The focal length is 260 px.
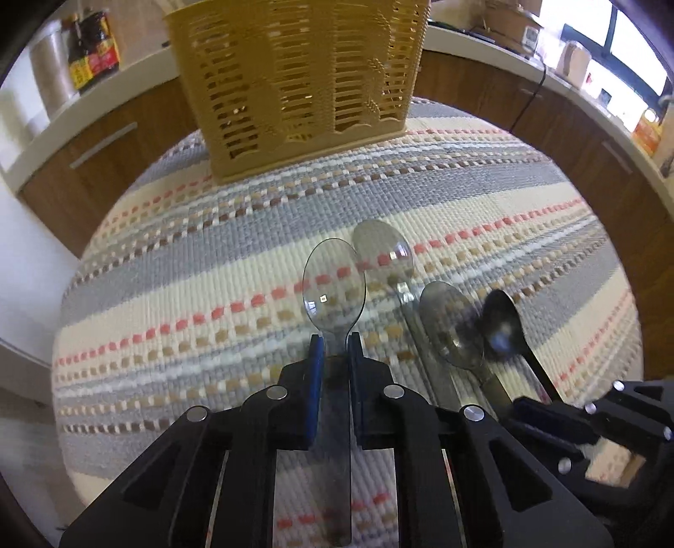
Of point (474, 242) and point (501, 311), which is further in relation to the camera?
point (474, 242)

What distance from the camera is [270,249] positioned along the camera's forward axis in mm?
156

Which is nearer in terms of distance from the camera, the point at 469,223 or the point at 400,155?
the point at 469,223

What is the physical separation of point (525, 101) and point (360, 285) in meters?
0.77

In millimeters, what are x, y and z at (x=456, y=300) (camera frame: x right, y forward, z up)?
(70, 140, -13)

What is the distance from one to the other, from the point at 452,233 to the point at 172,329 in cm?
19.2

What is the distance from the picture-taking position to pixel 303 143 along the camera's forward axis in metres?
0.18

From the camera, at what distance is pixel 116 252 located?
0.507ft

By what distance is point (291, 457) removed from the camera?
10.4 cm

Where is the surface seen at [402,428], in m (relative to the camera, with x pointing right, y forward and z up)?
(0.019, 0.064, -0.043)

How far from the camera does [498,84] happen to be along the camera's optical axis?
390 mm

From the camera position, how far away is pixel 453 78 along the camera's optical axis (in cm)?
37.0

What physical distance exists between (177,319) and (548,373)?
9.48 inches

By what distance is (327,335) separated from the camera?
0.434 ft

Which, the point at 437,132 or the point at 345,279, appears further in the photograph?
the point at 437,132

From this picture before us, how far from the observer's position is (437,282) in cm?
14.8

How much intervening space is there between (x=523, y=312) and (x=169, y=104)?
0.46m

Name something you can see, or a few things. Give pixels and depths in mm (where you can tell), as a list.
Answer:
- clear spoon (333, 282)
- striped woven mat (177, 270): 149 mm
